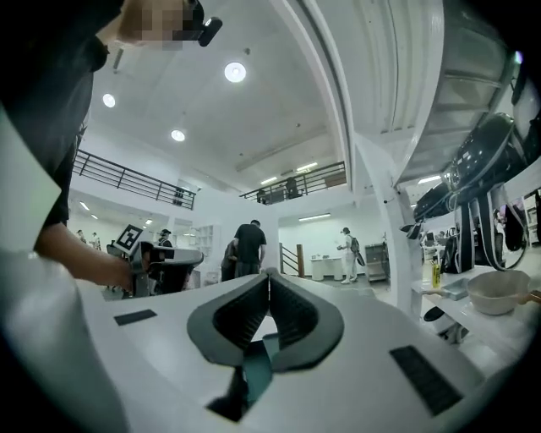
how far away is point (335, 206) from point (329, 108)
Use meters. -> about 3.23 m
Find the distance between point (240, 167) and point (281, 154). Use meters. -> about 2.24 m
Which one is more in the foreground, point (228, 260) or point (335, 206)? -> point (228, 260)
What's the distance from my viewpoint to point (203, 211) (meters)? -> about 4.23 m
